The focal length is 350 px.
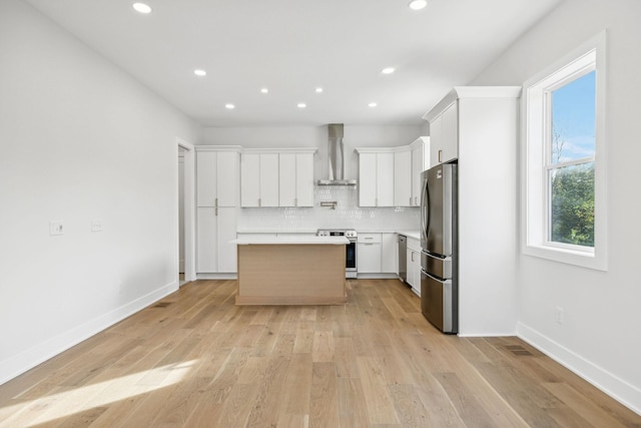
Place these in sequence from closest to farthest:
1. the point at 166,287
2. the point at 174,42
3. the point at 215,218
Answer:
1. the point at 174,42
2. the point at 166,287
3. the point at 215,218

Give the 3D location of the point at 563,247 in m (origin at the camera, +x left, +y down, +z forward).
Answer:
(-1.99, 0.27, 2.90)

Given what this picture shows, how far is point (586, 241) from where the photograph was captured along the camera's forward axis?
8.73 ft

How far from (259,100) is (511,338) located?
4245mm

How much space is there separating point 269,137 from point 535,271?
16.3ft

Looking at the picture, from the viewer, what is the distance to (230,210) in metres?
6.15

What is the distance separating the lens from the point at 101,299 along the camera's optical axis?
360cm

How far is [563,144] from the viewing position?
9.57 ft

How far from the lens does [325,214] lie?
21.9 ft

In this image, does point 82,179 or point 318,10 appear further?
point 82,179

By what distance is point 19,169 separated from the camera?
8.63 ft

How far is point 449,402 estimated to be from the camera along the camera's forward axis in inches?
85.9

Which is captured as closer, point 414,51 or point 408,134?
point 414,51

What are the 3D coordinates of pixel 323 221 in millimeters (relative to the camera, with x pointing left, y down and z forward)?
(-47, 132, 6660)

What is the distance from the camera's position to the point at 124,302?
400 centimetres

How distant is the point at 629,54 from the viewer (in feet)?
6.97

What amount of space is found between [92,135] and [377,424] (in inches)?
140

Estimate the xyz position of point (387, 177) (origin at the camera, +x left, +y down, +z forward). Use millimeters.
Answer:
(-1190, -644, 6305)

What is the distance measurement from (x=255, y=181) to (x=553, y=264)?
4.73m

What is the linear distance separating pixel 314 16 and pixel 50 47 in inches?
87.4

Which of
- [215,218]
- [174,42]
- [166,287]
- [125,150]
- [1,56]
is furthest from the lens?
[215,218]

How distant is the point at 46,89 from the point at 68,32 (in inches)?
25.3

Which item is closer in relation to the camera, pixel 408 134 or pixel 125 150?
pixel 125 150
